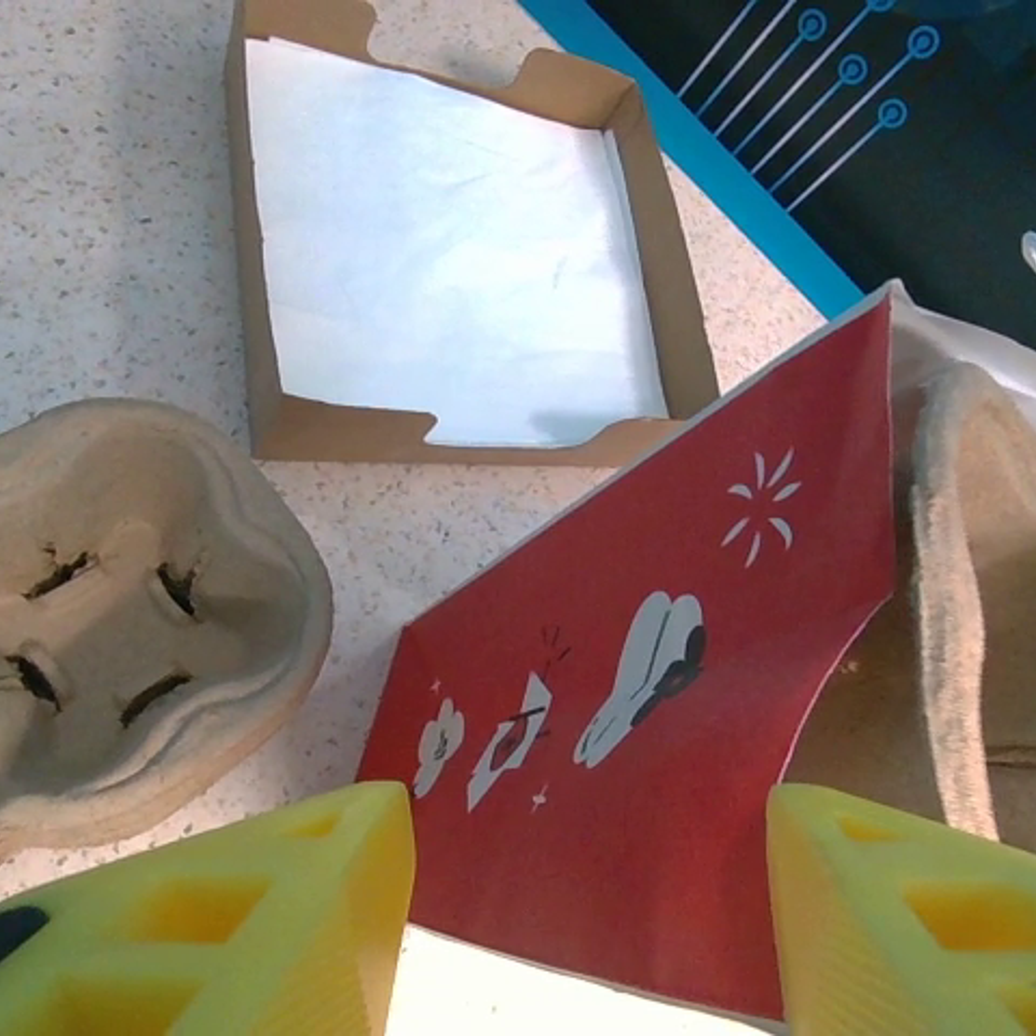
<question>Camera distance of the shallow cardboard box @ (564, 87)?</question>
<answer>roughly 453 mm</answer>
